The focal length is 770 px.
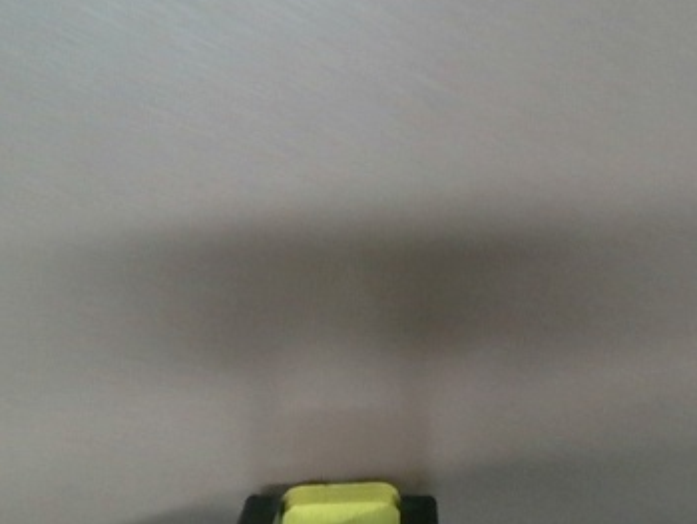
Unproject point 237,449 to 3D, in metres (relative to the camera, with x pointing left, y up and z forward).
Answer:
(0.023, -0.039, 0.161)

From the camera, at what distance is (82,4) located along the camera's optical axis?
5.70 inches

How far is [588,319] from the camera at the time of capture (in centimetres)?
15.6

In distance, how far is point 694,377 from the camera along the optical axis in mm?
159

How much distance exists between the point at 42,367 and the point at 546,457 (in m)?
0.105

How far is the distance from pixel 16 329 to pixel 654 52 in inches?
5.38

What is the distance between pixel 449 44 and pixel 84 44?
6.9 centimetres

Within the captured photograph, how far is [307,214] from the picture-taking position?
15.2 cm

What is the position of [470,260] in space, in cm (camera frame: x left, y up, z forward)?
(-2.5, 0.0, 15.4)

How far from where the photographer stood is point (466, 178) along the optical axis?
151mm

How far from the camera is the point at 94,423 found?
16.0 cm

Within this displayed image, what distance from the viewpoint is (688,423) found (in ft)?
0.526

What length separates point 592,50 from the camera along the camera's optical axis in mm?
146

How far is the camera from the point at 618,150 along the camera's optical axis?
0.492ft

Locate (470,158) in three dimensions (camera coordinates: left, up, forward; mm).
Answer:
(-24, 20, 150)

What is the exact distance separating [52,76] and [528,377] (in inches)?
4.35

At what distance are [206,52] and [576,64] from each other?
0.071 meters
